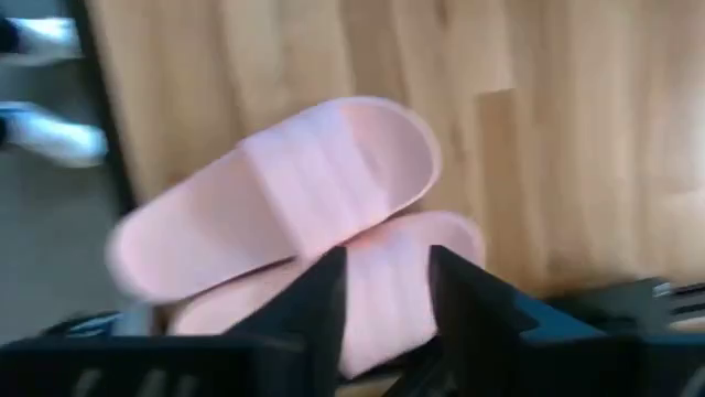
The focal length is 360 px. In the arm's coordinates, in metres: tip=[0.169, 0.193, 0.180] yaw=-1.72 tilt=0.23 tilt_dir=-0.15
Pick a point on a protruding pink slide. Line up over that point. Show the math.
Protruding pink slide: at (316, 178)
Going straight down, the gripper lands at: (372, 195)
Offset right in the picture ≈ -0.043 m
Offset up in the picture ≈ 0.014 m
Picture right, in the arm's axes = (cos(yaw), sin(yaw)) = (cos(-1.72), sin(-1.72)) = (-0.149, -0.989)
Picture up, in the arm's axes = (-sin(yaw), cos(yaw)) = (0.989, -0.149)
Move = offset right × picture right + offset up × picture up = -0.043 × (-0.149, -0.989) + 0.014 × (0.989, -0.149) = (0.020, 0.040) m
New position = tip + move = (0.169, 0.193) + (0.020, 0.040) = (0.189, 0.233) m
Length of the move = √(0.020² + 0.040²) = 0.045 m
Lined up to begin with (within 0.02 m)? 0.045 ≥ 0.02, so no
